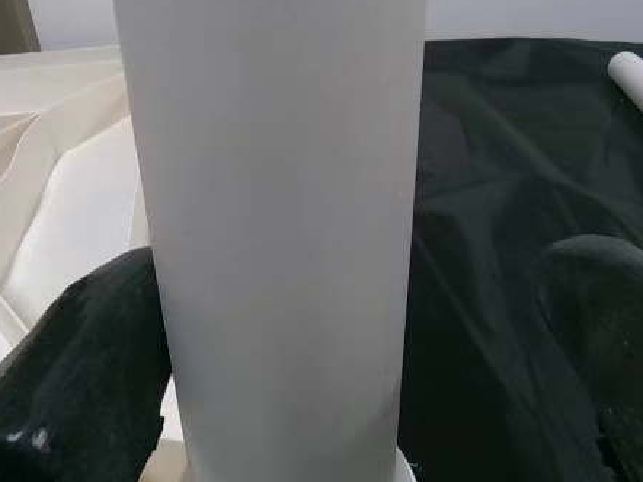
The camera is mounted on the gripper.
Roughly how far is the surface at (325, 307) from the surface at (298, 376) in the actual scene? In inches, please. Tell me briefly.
approx 0.4 in
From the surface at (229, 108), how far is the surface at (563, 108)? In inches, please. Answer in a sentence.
I get 16.4 in.
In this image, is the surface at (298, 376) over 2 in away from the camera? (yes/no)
Yes.
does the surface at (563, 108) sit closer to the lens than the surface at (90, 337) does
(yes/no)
No.
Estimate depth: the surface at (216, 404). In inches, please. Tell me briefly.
Depth: 3.3 in.
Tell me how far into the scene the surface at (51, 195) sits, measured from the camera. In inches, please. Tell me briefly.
Maybe 12.7 in.
